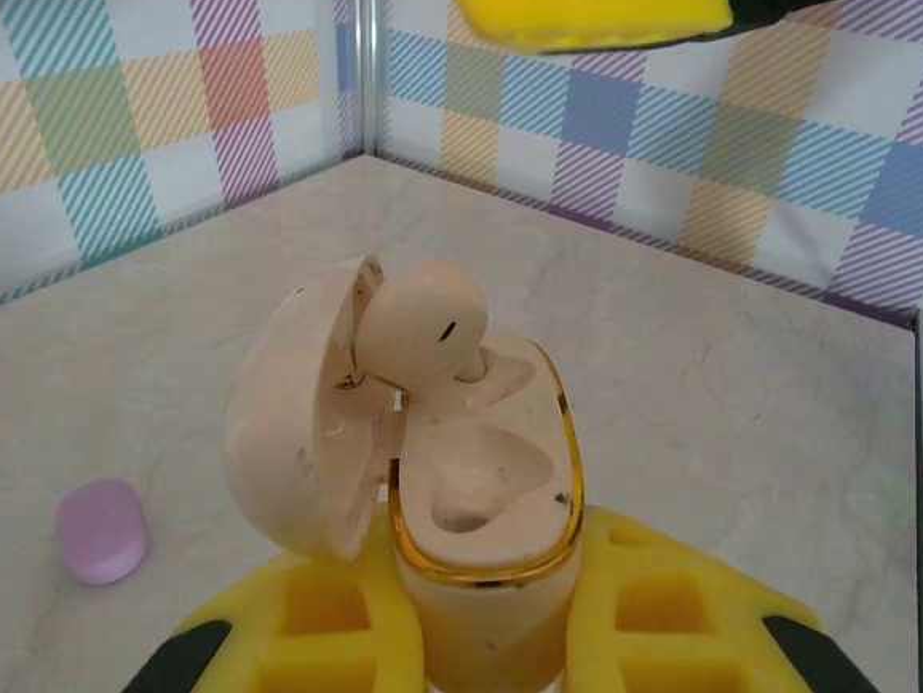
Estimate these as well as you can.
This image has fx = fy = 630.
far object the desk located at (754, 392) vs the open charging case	the desk
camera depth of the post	83.7 cm
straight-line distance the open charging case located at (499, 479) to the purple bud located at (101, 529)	35.3 cm
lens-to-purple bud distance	33.8 cm
